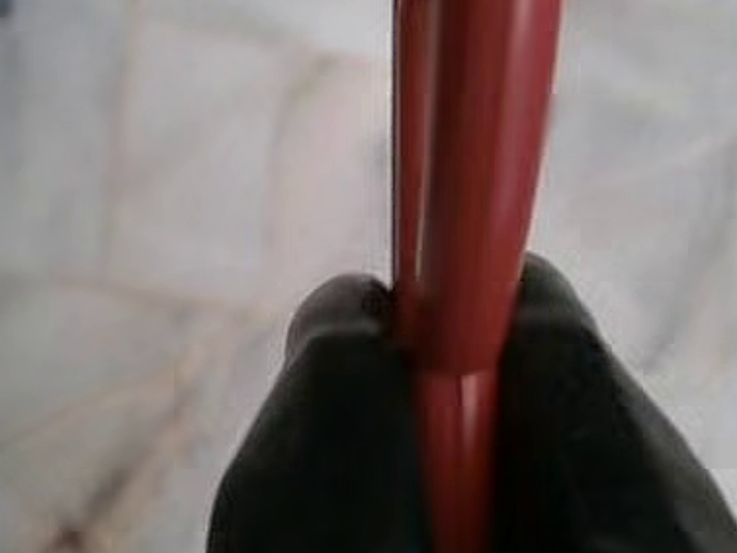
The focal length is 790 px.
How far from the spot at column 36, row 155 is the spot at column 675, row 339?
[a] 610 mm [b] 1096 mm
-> [a] 610 mm
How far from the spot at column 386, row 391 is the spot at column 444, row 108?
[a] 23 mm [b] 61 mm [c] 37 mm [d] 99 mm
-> [a] 23 mm
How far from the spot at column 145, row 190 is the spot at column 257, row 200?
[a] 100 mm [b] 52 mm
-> [a] 100 mm
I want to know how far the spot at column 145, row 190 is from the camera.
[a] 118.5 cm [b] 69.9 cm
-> [b] 69.9 cm
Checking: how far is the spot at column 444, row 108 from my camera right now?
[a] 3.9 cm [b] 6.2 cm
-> [b] 6.2 cm
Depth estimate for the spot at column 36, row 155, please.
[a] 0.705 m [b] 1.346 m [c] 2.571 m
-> [a] 0.705 m
